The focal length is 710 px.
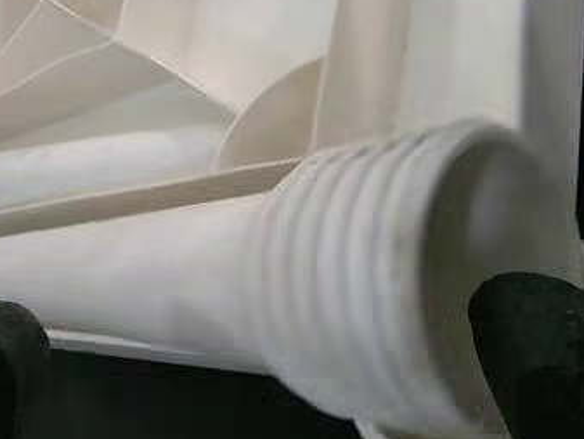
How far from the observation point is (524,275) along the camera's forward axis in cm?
9.6

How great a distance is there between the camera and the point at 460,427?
3.68 inches

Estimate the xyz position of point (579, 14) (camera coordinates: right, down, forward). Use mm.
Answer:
(65, -47, 171)

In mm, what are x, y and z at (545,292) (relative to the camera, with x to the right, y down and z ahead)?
(31, 9, 90)

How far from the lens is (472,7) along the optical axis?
0.161 meters

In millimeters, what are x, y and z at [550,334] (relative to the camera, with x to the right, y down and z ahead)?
(29, 13, 83)

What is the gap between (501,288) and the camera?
95 mm

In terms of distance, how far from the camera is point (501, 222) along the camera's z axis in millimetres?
101

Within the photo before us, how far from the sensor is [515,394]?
0.285 feet

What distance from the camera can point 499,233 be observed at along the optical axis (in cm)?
10.0

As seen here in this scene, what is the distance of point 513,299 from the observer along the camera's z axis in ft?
0.302

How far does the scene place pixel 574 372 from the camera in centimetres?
7.6
